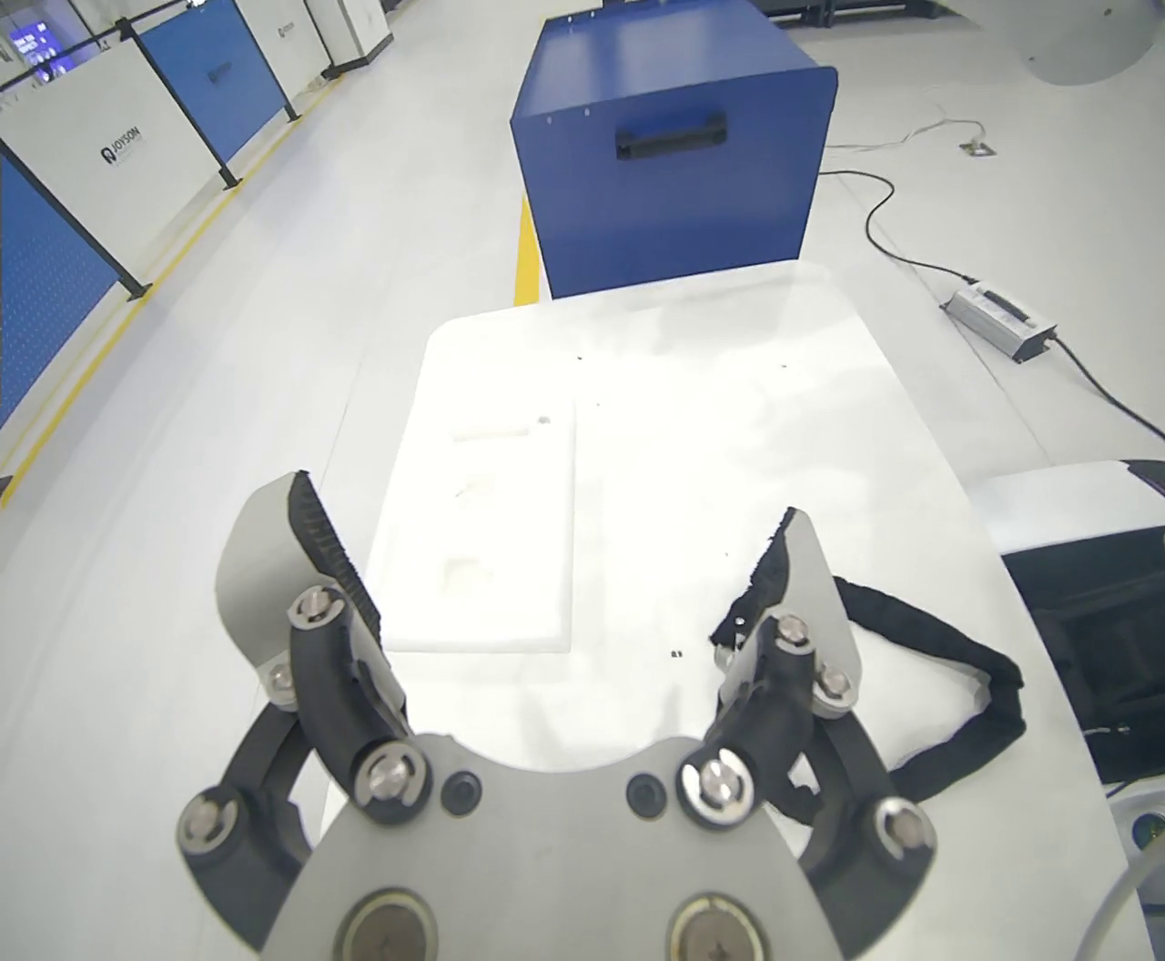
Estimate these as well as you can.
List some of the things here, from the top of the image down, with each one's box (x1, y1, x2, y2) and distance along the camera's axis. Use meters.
blue metal box: [511, 0, 836, 297], 0.535 m
blue partition panel: [142, 0, 284, 160], 2.973 m
silver power adapter: [944, 281, 1056, 363], 1.135 m
black fabric strap: [711, 565, 1026, 824], 0.277 m

